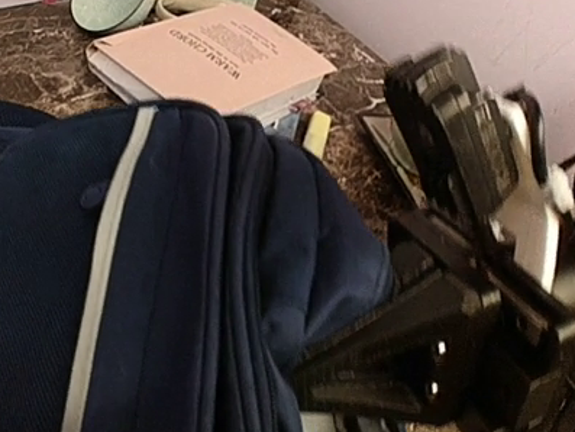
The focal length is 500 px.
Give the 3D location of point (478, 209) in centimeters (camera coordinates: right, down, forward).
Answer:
(6.1, -0.2, 15.1)

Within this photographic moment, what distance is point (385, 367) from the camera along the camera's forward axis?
0.642 ft

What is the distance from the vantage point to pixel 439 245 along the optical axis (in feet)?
0.64

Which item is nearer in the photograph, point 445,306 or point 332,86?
point 445,306

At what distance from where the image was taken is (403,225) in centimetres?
21.0

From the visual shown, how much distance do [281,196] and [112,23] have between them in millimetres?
438

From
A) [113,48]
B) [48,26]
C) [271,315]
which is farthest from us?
[48,26]

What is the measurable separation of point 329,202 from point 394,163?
38.9cm

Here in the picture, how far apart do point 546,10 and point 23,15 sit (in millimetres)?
716

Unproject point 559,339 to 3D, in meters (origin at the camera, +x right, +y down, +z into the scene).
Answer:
(0.092, 0.040, 0.146)

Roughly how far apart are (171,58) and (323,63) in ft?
0.58

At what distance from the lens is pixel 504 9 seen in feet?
2.22

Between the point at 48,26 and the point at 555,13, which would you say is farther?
the point at 555,13

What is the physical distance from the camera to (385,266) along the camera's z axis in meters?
0.18

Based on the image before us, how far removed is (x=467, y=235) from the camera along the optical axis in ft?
0.64

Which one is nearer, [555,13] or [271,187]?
[271,187]

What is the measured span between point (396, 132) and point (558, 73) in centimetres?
32.4

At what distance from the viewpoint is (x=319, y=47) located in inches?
27.94

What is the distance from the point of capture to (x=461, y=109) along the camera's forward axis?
5.26 inches

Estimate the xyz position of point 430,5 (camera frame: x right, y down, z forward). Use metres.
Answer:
(0.248, -0.347, 0.760)

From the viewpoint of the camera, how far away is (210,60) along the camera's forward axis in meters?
0.46

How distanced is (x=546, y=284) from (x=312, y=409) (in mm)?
100

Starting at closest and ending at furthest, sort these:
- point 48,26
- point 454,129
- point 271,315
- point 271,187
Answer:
1. point 454,129
2. point 271,315
3. point 271,187
4. point 48,26
